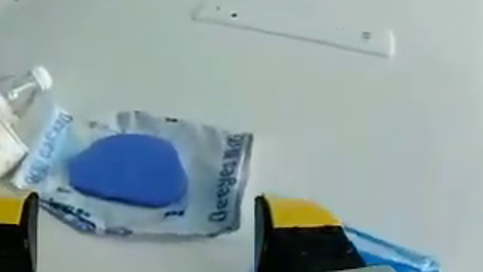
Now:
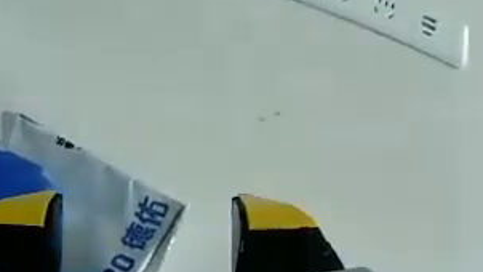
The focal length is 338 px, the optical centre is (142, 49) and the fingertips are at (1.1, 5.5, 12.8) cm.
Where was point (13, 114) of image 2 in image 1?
[127, 112]
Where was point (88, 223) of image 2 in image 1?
[198, 157]
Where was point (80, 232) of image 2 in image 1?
[197, 162]
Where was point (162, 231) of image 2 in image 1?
[244, 147]
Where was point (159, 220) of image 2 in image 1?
[240, 143]
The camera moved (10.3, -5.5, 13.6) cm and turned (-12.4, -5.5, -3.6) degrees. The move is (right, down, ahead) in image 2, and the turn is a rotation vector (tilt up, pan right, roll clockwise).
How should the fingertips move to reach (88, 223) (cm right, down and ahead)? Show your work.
In image 1: (198, 157)
Lens distortion: too large to triangulate
Depth by eye ≈ 15.7 cm
Right of the camera ≈ -2.8 cm
Down from the camera ≈ 9.0 cm
From the fingertips = (right, down, depth) - fingertips = (-2.8, 9.0, 15.7) - (1.1, 5.5, 12.8) = (-3.9, 3.5, 2.9) cm
Between the fingers? no
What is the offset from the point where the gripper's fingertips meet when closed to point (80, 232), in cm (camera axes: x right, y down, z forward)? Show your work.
In image 1: (197, 162)
Lens distortion: too large to triangulate
Depth by eye ≈ 15.3 cm
Right of the camera ≈ -3.2 cm
Down from the camera ≈ 9.4 cm
From the fingertips = (right, down, depth) - fingertips = (-3.2, 9.4, 15.3) - (1.1, 5.5, 12.8) = (-4.3, 3.9, 2.5) cm
Between the fingers? no
